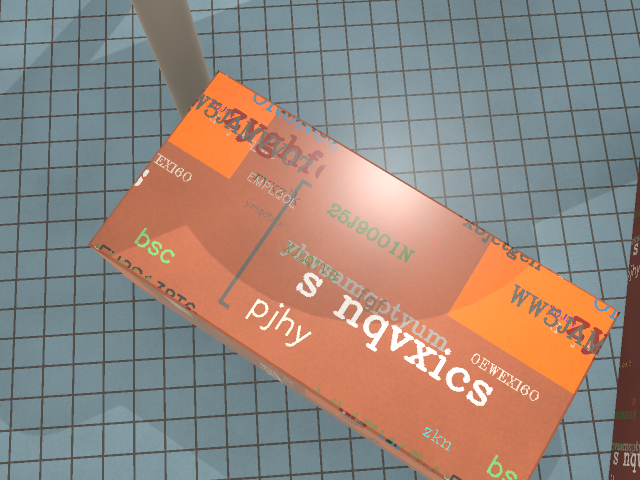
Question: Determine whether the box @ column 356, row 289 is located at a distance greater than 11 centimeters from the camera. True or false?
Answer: True.

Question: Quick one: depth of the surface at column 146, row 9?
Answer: Estimated at 19.8 centimeters.

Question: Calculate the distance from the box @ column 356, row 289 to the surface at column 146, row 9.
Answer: I get 9.5 centimeters.

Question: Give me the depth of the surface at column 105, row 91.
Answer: Somewhere near 29.2 centimeters.

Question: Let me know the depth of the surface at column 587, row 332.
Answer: Looks like 19.7 centimeters.

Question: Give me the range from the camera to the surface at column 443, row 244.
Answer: It's about 20.3 centimeters away.

